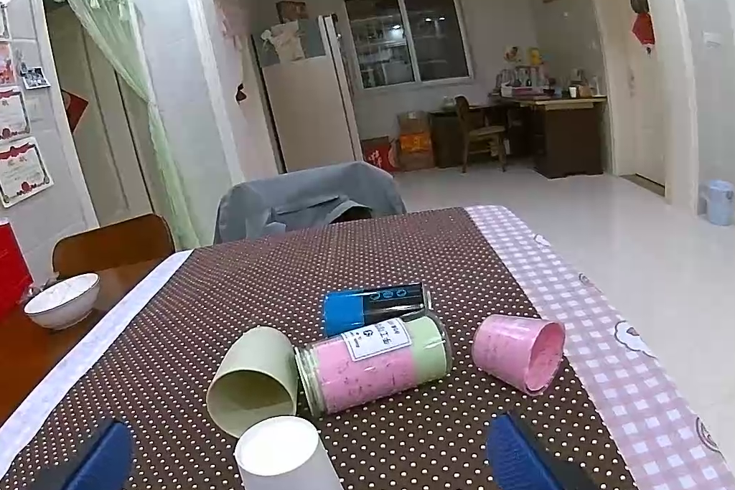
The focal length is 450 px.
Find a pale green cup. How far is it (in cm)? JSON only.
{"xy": [251, 386], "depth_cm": 41.4}
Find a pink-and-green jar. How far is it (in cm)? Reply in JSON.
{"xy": [372, 360], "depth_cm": 37.3}
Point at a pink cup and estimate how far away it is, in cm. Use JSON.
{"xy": [520, 349], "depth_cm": 34.2}
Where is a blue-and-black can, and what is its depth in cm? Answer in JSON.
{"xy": [372, 302], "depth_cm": 45.7}
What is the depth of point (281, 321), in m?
0.59
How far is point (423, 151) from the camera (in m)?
4.64
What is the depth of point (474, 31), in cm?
415.0
